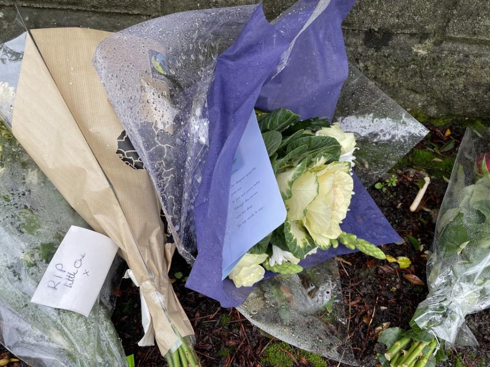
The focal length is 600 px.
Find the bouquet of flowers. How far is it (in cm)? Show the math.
Location: (304, 194)
Edge pixels: (289, 272), (320, 119)
Size in the image = sqrt((320 - 289)**2 + (272 - 119)**2) = 156 px
Physical size ~ 20.2 cm
Depth = focal length * physical size / size in the image = 600 * 20.2 / 156 = 77.7 cm
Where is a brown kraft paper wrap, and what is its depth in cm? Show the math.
Location: (94, 163)
Edge pixels: (32, 30), (178, 339)
Size in the image = sqrt((178 - 32)**2 + (339 - 30)**2) = 342 px
Physical size ~ 42.6 cm
Depth = focal length * physical size / size in the image = 600 * 42.6 / 342 = 74.7 cm
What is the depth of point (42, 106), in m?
0.72
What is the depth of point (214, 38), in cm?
80.2
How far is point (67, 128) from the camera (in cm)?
72.6
